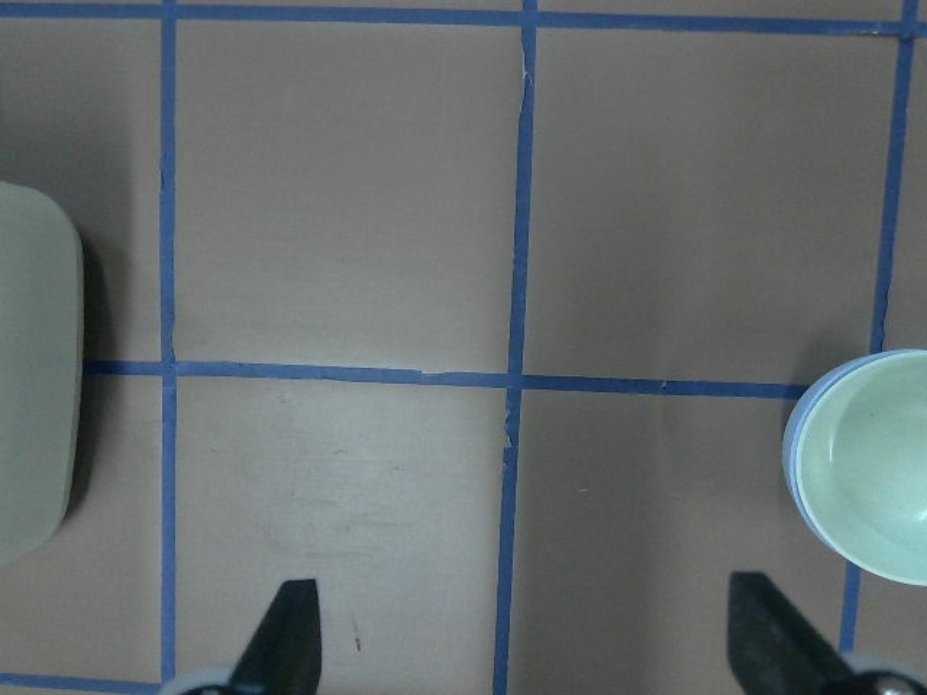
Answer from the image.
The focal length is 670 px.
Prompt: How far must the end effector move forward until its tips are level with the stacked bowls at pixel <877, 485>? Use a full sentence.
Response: Ignoring sideways offset, the stacked bowls at pixel <877, 485> is ahead of the fingertips along the gripper's pointing direction by 28.4 centimetres.

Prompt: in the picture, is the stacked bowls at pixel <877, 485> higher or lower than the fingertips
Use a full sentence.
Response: The stacked bowls at pixel <877, 485> is higher in the picture.

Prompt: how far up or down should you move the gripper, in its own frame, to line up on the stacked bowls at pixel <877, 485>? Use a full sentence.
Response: For the arm to point straight at the stacked bowls at pixel <877, 485>, its up/down shift in gripper coordinates is 6.5 centimetres down.

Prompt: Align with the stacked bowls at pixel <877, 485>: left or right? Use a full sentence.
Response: To bring the tool in line with the stacked bowls at pixel <877, 485>, nudge it right.

